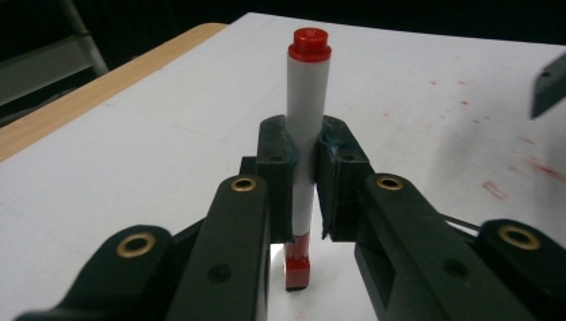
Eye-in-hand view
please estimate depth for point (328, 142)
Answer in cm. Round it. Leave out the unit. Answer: 9
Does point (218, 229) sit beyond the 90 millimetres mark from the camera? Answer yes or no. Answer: No
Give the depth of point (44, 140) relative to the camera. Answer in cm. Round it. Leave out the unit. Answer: 26
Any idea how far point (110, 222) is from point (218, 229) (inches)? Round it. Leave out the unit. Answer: 6
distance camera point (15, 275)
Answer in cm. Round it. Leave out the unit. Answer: 17
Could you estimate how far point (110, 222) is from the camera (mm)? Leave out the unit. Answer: 188
